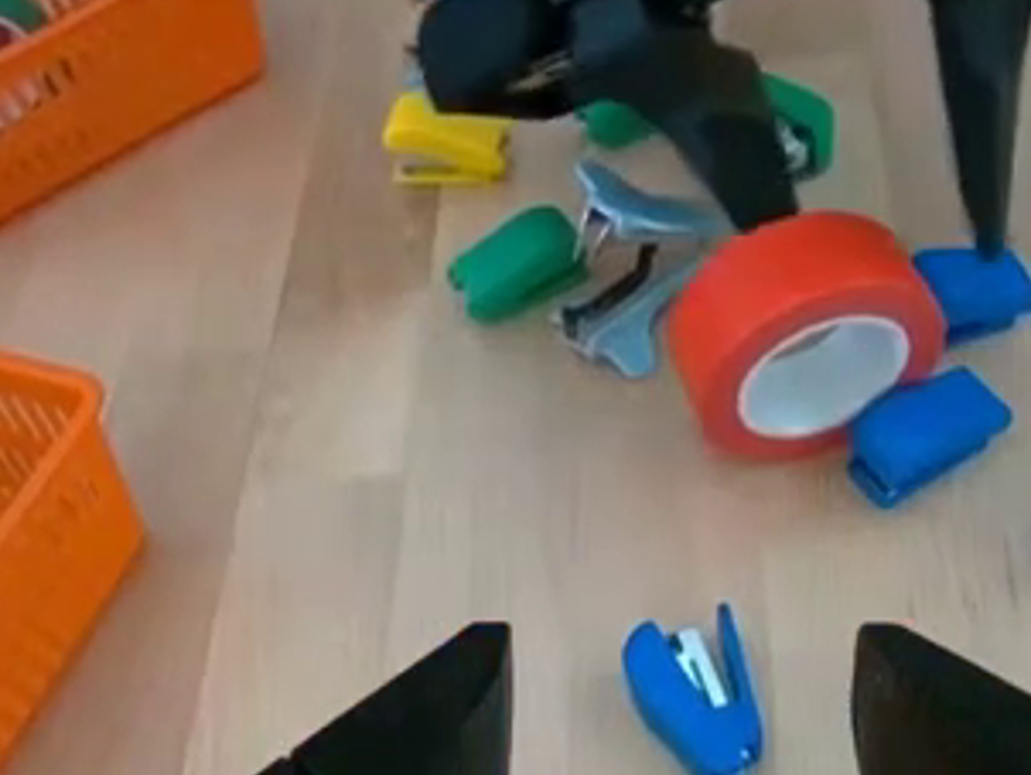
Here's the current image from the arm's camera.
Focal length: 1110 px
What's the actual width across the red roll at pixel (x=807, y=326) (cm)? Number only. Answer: 5.9
